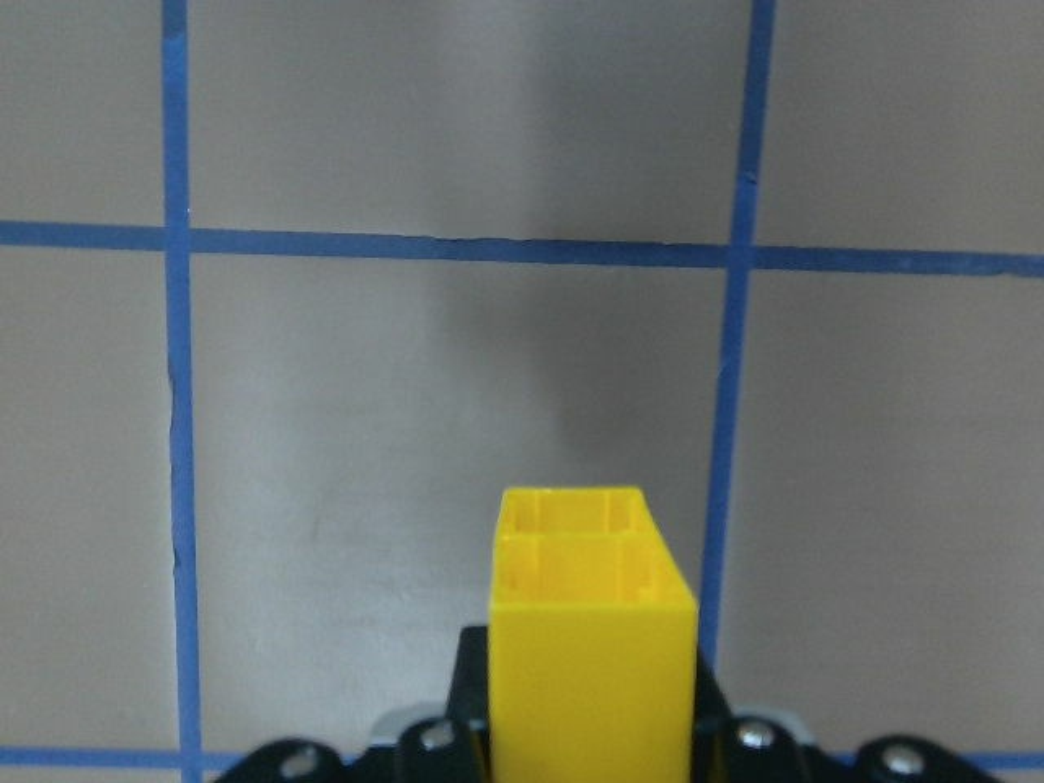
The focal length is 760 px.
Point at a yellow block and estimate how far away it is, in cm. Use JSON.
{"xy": [592, 607], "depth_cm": 11.4}
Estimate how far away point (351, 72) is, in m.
0.306
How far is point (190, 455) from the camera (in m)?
0.329
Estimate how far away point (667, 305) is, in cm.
32.5
